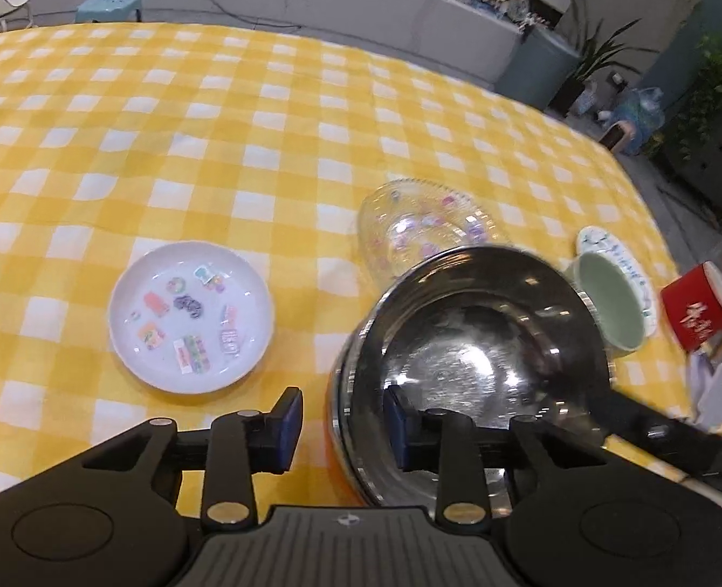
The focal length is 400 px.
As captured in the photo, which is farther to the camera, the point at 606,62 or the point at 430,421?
the point at 606,62

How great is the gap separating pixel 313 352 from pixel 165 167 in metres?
0.182

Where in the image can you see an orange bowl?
(334, 458)

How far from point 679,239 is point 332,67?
2.152 metres

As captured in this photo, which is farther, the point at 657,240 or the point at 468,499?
the point at 657,240

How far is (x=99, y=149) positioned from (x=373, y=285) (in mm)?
246

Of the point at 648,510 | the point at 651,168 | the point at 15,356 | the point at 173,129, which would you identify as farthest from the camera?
the point at 651,168

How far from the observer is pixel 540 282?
0.169 meters

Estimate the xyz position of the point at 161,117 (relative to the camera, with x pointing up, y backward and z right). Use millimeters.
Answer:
(155, -298, -173)

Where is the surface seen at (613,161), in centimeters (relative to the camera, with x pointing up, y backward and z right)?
(25.2, -62.8, 48.2)

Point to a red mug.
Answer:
[699,312]

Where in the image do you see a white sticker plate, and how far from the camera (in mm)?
(192,318), 219 mm

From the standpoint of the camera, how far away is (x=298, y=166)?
0.317 meters

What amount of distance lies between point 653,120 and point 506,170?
219.7 centimetres

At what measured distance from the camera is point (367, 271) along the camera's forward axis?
0.283 m

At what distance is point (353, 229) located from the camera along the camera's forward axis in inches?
11.79

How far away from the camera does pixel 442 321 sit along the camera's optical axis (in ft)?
0.591

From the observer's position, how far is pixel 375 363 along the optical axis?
16.4 centimetres

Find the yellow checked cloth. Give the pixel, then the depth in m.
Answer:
[184, 118], 0.306 m

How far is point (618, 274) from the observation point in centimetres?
32.1

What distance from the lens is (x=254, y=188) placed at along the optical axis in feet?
0.949
